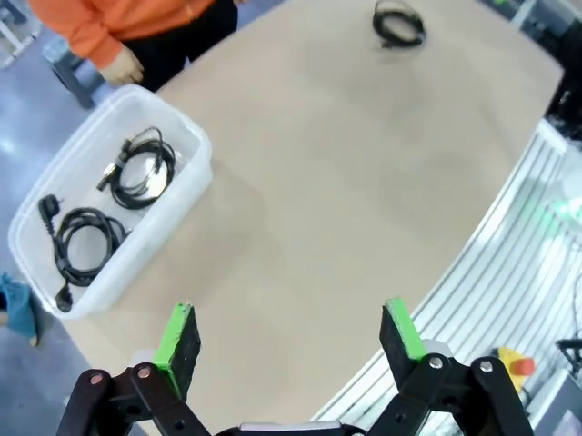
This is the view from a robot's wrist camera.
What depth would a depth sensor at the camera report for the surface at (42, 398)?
Depth: 125.2 cm.

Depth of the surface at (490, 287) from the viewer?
That's 59.4 cm.

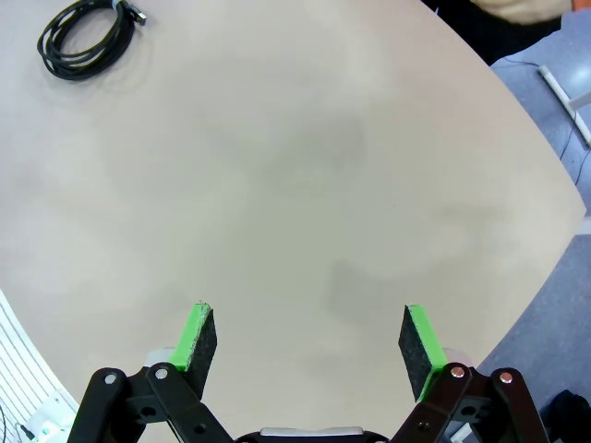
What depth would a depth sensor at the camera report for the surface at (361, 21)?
Depth: 30.7 cm.

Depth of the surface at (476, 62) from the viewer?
That's 30.8 cm.

